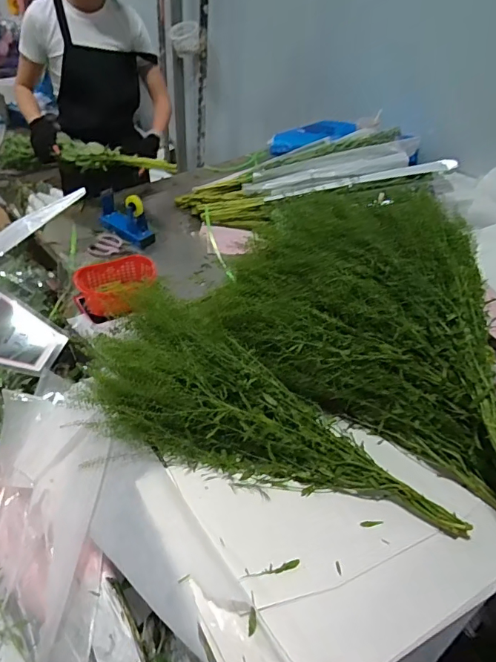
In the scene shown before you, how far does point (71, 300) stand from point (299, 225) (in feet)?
1.99

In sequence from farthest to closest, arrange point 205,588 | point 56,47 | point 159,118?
point 159,118, point 56,47, point 205,588

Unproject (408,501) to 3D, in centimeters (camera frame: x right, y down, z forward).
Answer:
(28.4, 30.3, 80.9)

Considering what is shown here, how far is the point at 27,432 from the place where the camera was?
96.8 centimetres

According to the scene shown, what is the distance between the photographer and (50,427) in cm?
96.4

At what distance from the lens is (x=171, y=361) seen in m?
0.78

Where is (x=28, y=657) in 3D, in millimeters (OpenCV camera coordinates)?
(-376, 560, 715)

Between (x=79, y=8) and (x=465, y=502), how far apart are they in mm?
1690

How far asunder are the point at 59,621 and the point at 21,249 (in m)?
0.92

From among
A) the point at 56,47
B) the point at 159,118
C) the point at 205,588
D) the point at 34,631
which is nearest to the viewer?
the point at 205,588

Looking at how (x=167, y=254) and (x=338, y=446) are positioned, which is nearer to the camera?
(x=338, y=446)

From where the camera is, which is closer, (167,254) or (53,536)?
(53,536)

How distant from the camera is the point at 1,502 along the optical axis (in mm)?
908

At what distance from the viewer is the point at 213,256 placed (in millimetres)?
1349

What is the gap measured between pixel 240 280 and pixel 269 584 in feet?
2.02

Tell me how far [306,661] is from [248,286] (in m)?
0.69

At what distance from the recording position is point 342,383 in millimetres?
912

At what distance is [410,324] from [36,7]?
1.41 m

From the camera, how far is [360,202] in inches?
45.85

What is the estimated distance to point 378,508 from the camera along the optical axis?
811 mm

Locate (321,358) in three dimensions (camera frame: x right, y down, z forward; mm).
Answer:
(143, 57, 914)

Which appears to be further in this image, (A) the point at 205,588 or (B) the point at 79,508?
(B) the point at 79,508

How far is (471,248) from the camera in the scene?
3.405 ft
